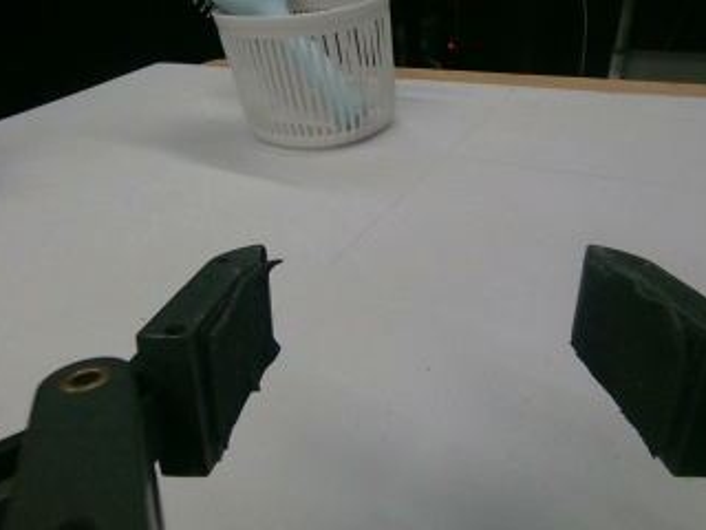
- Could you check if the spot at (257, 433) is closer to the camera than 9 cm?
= No
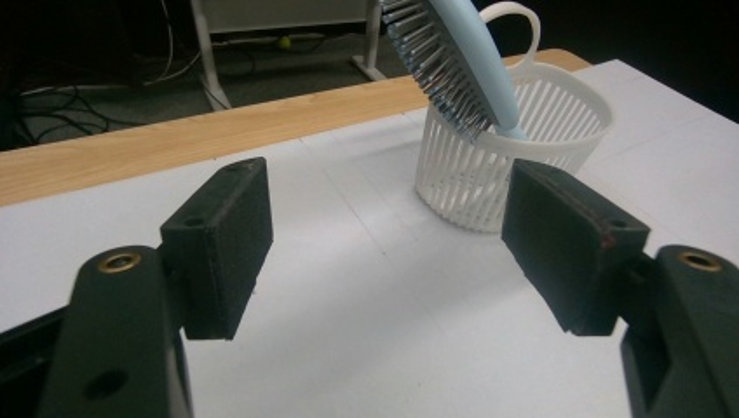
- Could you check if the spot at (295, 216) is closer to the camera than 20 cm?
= No
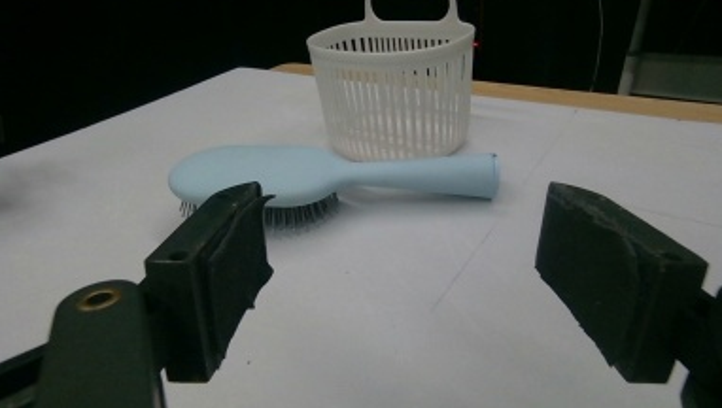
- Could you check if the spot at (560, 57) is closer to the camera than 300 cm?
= Yes
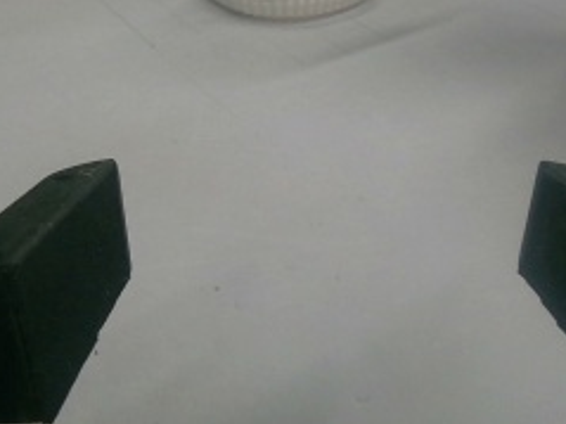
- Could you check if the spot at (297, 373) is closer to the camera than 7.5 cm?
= No
